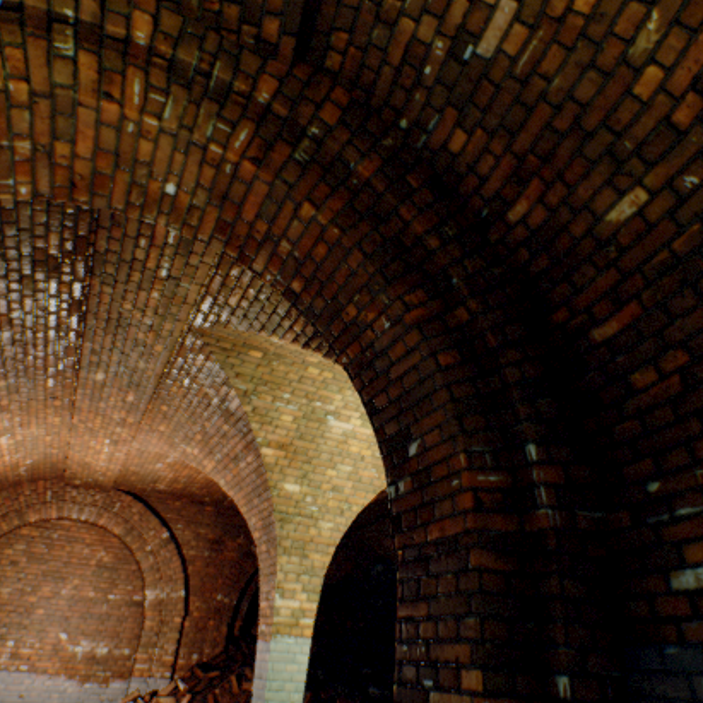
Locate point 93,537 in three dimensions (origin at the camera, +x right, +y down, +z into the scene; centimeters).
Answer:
(-497, 362, 1050)

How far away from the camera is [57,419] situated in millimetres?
7511

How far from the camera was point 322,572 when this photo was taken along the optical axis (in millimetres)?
6460

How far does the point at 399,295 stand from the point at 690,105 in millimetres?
1376

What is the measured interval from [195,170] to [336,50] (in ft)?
3.01

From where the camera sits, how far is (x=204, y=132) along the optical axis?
261cm

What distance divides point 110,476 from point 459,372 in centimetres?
857

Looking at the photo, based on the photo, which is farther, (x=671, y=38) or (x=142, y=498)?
(x=142, y=498)

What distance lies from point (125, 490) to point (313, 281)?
30.5ft

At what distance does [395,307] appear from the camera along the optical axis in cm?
274

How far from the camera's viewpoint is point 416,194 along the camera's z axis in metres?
2.88

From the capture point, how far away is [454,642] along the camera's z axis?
2.27m

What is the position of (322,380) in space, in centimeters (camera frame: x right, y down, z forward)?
(-30, 32, 584)

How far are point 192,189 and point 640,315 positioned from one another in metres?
2.23

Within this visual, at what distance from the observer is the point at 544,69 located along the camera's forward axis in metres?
2.35

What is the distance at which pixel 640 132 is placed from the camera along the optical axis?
7.16 feet

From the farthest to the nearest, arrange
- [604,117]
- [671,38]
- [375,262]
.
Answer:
[375,262] → [604,117] → [671,38]

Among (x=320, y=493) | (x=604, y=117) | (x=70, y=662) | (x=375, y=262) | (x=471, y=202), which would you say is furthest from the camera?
(x=70, y=662)

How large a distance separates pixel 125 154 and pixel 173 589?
967cm

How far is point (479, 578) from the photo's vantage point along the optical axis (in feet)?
7.46

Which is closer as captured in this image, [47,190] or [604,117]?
[604,117]

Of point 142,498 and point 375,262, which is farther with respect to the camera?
point 142,498

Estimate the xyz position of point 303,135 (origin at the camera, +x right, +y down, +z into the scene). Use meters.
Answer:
(-0.23, -1.06, 2.78)
